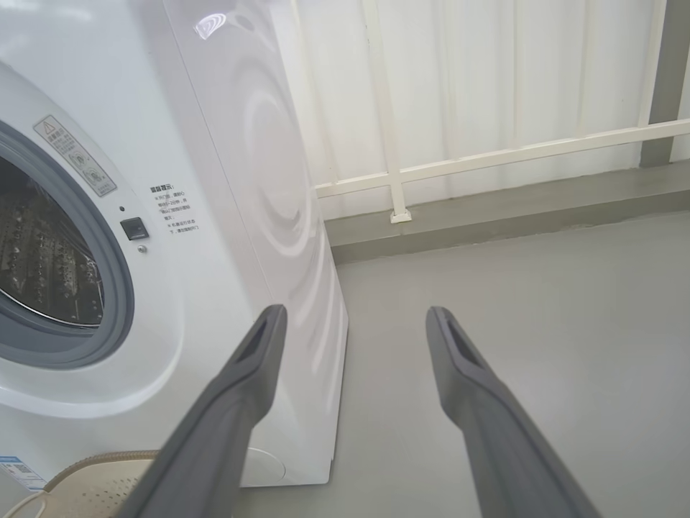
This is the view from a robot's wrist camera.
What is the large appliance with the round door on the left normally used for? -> It is normally used for washing laundry.
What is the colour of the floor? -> Grey
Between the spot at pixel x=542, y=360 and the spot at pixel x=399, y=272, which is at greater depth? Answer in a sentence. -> The spot at pixel x=399, y=272 is further.
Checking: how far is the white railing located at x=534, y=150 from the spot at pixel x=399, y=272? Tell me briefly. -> approx 58.9 cm
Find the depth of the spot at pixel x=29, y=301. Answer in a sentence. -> I'd estimate 53.3 cm.
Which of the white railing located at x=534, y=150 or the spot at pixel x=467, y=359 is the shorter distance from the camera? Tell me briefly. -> Closer: the spot at pixel x=467, y=359
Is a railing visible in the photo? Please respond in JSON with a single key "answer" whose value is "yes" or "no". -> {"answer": "yes"}
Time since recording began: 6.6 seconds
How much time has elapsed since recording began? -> 6.6 seconds
